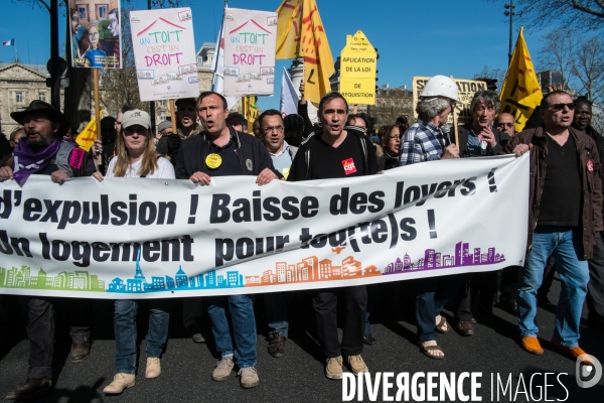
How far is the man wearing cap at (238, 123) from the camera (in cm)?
628.9
